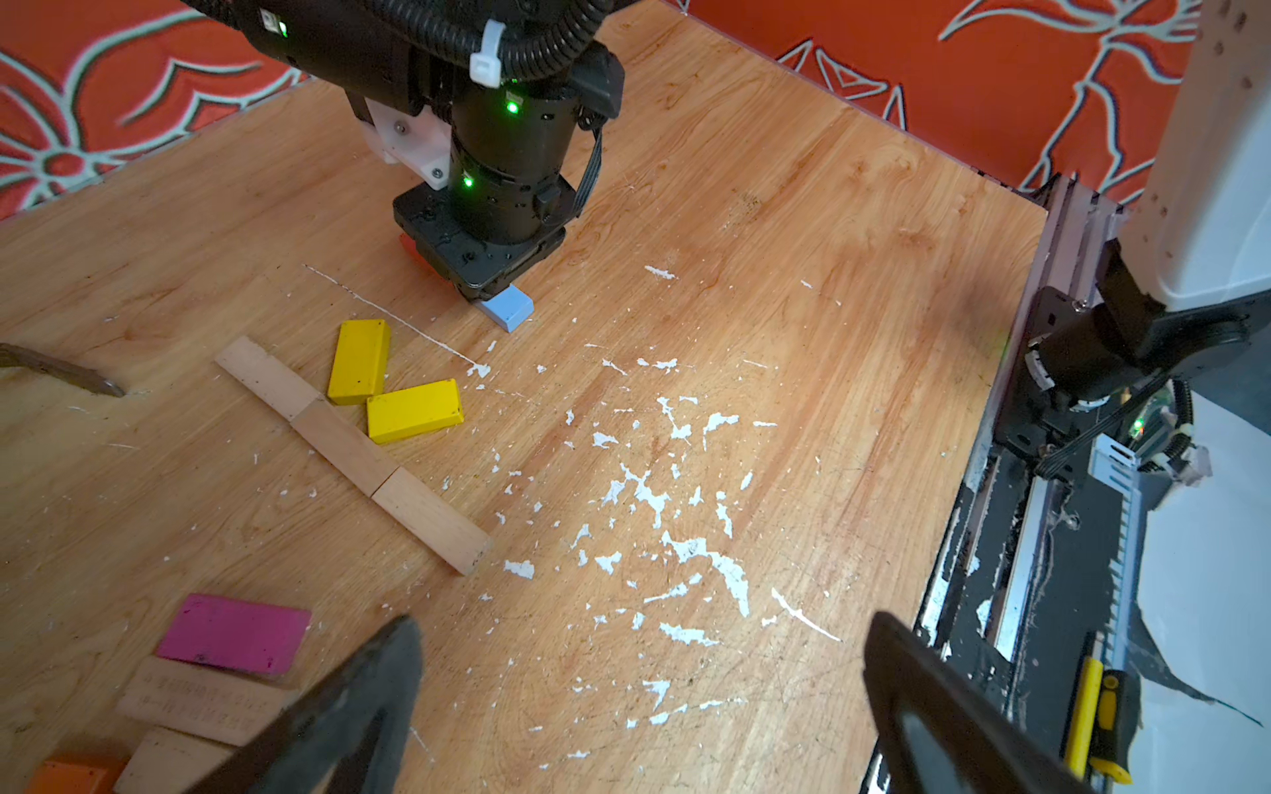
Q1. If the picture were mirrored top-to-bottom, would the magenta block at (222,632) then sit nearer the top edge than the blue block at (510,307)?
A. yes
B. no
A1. A

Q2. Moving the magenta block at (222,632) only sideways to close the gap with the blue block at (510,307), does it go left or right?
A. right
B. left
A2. A

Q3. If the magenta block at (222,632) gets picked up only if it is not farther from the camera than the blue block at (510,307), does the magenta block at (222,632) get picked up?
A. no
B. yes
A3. B

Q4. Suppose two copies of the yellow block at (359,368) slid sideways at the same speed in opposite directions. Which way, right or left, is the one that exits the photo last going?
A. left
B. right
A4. B

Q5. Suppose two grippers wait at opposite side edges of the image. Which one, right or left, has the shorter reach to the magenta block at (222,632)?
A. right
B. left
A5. B

